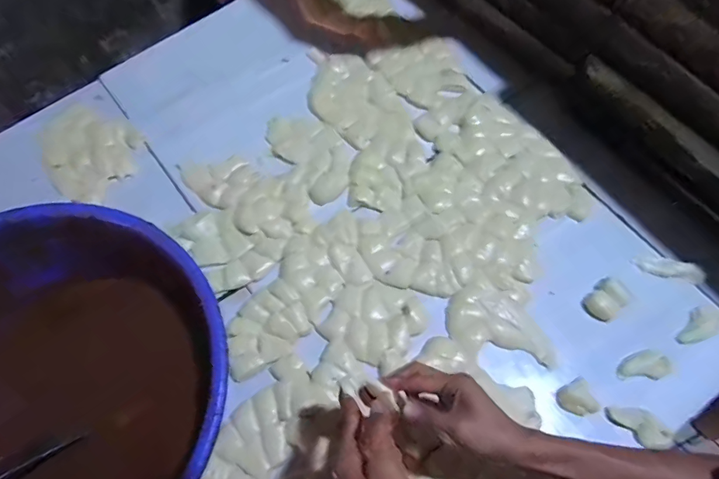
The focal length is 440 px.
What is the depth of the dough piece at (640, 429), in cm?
53.4
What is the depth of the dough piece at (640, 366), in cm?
55.5
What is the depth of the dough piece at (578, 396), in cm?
55.5
